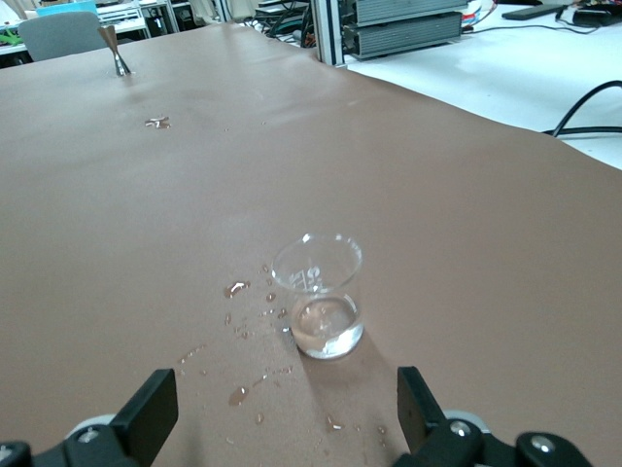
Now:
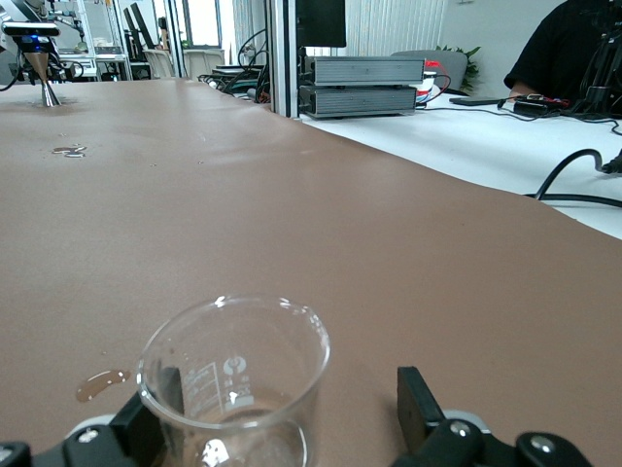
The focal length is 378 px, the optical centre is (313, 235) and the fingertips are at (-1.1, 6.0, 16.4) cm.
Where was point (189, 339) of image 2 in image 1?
[288, 259]
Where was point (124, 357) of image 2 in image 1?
[245, 274]
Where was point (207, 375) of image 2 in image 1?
[299, 277]
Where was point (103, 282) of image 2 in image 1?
[219, 230]
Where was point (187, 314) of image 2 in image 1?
[286, 247]
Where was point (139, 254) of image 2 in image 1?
[236, 208]
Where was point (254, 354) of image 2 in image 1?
[323, 266]
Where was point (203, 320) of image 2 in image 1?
[295, 249]
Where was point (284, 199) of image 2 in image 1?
[336, 153]
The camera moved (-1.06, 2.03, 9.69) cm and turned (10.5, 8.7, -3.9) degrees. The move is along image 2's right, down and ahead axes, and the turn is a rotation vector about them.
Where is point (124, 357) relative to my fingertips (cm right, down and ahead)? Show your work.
In image 1: (245, 274)
Lens distortion: small
Without the rotation = (245, 274) rotated by (-10.5, -8.7, 3.9) degrees = (175, 342)
Shift in x = 175 − 124 = 51 px
Pixels from centre = 175 − 313 = -138 px
Depth = (focal length × move right − pixels from centre × move ahead) / shift = (378 × (-1.06) − (-138) × 9.69) / 51 = (-400.68 − (-1337.22)) / 51 = 936.54 / 51 = 18.4 cm
Right of the camera = (x − centre x) × depth / focal length = (124 − 313) × 18.4 / 378 = -9.2 cm
Down from the camera = (y − centre y) × depth / focal length = (357 − 235) × 18.4 / 378 = 5.9 cm
From the fingertips = (right, down, depth) − fingertips = (-9.2, 5.9, 18.4) − (-1.1, 6.0, 16.4) = (-8.1, -0.1, 2.0) cm
If I closed now, would that point be between the fingertips? no
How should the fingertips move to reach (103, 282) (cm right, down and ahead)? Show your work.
In image 1: (219, 230)
Lens distortion: small
Without the rotation = (219, 230) rotated by (-10.5, -8.7, 3.9) degrees = (151, 293)
Shift in x = 151 − 103 = 48 px
Pixels from centre = 151 − 313 = -162 px
Depth = (focal length × move right − pixels from centre × move ahead) / shift = (378 × (-1.06) − (-162) × 9.69) / 48 = (-400.68 − (-1569.78)) / 48 = 1169.1 / 48 = 24.4 cm
Right of the camera ≈ -13.7 cm
Down from the camera ≈ 3.1 cm
From the fingertips = (right, down, depth) − fingertips = (-13.7, 3.1, 24.4) − (-1.1, 6.0, 16.4) = (-12.6, -2.9, 8.0) cm
If I closed now, would that point be between the fingertips? no
